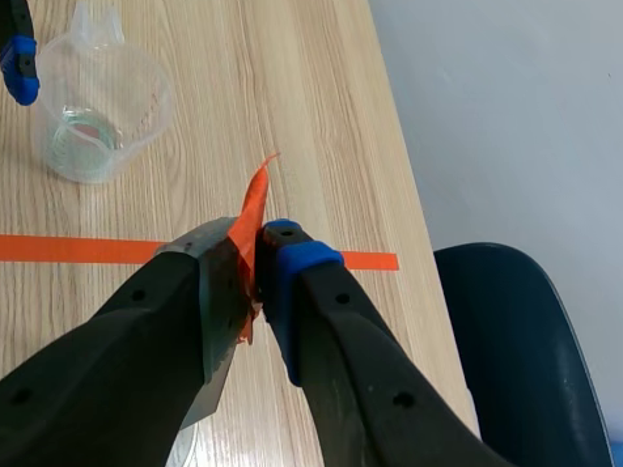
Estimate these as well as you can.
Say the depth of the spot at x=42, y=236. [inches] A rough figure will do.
15 in
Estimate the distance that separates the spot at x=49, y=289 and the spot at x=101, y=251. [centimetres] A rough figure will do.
5 cm
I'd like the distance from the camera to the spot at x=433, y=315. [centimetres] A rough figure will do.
58 cm
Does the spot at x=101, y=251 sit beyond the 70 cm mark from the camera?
no
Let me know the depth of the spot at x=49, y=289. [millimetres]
367 mm
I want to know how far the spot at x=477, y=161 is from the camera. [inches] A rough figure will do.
44 in
